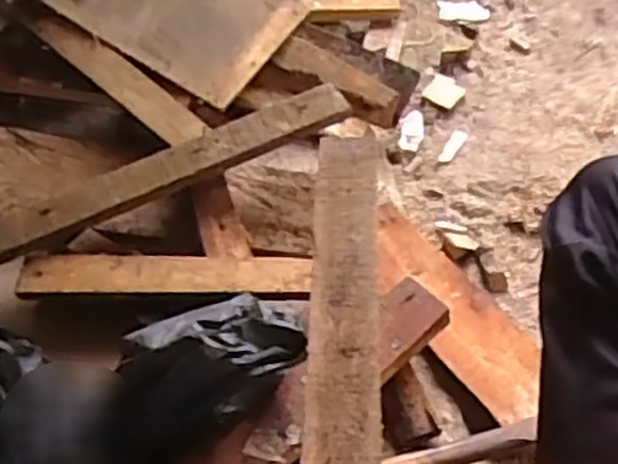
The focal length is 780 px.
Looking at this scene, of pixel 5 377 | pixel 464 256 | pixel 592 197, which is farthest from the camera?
pixel 464 256

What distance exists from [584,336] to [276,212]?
41.3 centimetres

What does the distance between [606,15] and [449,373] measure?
67.5 centimetres

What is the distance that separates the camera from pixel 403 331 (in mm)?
723

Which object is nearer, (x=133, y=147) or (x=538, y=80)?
(x=133, y=147)

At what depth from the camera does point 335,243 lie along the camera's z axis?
0.561 meters

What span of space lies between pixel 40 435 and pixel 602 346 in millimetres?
451

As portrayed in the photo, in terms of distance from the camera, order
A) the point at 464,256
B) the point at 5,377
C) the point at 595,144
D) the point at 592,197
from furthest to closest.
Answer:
the point at 595,144 > the point at 464,256 > the point at 5,377 > the point at 592,197

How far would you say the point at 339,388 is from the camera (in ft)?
1.603

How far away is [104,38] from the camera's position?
0.956 meters

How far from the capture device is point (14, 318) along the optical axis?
2.695 ft

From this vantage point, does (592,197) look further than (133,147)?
No

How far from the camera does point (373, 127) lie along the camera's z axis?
3.227 ft

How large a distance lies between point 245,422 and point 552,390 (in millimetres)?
269

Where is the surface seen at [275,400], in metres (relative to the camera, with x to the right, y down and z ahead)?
(-0.030, 0.150, 0.686)

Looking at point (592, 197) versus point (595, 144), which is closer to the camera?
point (592, 197)

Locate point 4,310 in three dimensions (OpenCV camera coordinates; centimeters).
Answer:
(-31.5, 8.4, 82.8)

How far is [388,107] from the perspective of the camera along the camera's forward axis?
0.982 m

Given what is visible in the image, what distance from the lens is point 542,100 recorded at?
3.423ft

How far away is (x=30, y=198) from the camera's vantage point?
87.8 centimetres

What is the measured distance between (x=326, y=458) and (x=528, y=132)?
668mm

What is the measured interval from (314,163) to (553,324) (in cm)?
43.3

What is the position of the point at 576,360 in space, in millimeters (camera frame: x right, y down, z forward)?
(191, 91, 544)
